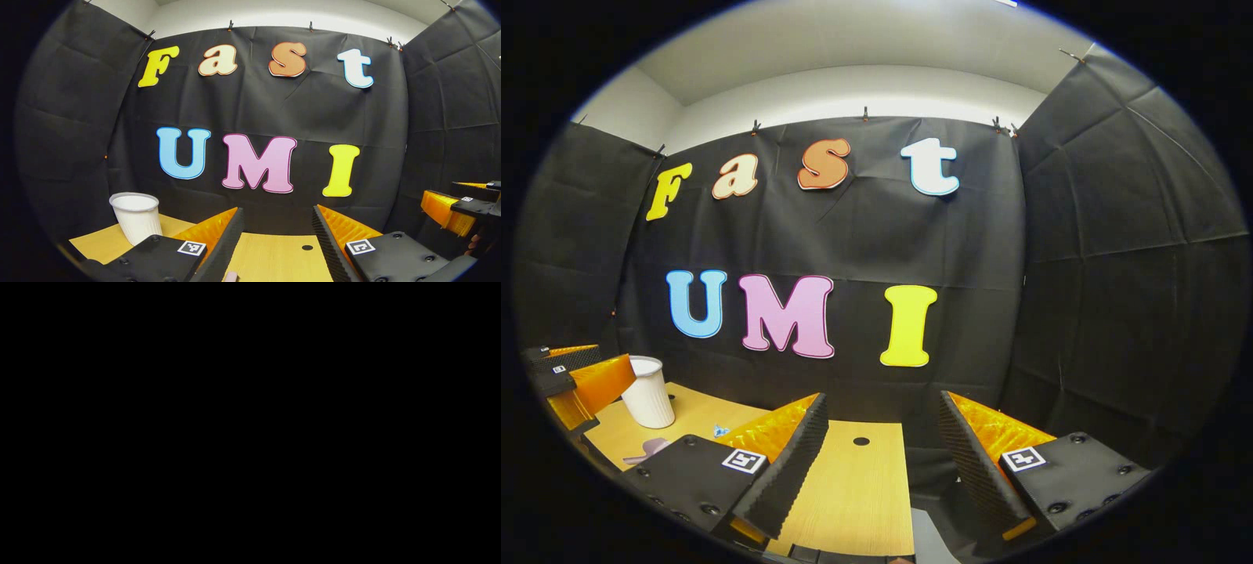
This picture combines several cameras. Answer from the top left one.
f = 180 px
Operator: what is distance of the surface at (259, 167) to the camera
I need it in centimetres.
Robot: That's 79.5 centimetres.
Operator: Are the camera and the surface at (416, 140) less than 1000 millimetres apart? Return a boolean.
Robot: True
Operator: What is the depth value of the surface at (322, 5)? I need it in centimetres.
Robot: The depth is 85.2 centimetres.
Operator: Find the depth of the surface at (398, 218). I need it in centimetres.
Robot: The surface at (398, 218) sits about 56.8 centimetres away.
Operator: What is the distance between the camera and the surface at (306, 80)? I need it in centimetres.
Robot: Estimated at 78.1 centimetres.
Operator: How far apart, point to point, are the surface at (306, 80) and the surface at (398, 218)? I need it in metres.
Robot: Somewhere around 0.956 metres.
